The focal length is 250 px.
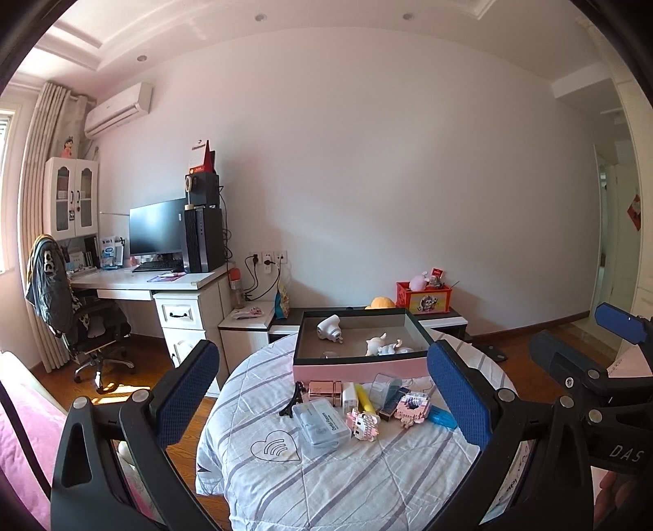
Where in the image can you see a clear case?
[323, 425]

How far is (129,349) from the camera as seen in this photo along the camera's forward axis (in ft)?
5.54

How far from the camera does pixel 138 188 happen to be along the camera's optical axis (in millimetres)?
1571

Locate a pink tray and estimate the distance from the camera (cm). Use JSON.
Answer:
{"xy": [359, 368], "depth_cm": 42.9}

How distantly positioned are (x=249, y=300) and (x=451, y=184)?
1.64m

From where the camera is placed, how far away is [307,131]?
150.4 cm

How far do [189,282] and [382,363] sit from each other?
3.481 feet

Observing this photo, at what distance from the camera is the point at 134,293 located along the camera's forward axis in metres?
1.13

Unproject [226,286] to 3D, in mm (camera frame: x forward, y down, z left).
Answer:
(1493, 111, 592)

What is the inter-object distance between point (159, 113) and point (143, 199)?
2.434ft

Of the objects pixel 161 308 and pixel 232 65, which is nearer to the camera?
pixel 161 308

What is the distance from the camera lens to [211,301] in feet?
4.20

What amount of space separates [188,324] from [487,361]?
1295mm

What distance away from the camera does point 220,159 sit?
1536 mm

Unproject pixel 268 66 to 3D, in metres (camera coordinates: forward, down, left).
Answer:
(1.400, -1.516, 0.395)

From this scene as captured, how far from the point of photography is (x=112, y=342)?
1243mm

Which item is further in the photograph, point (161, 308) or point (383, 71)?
point (383, 71)

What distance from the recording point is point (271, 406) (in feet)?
1.22

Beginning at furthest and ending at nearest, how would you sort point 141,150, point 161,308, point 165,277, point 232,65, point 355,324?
point 141,150, point 232,65, point 165,277, point 161,308, point 355,324
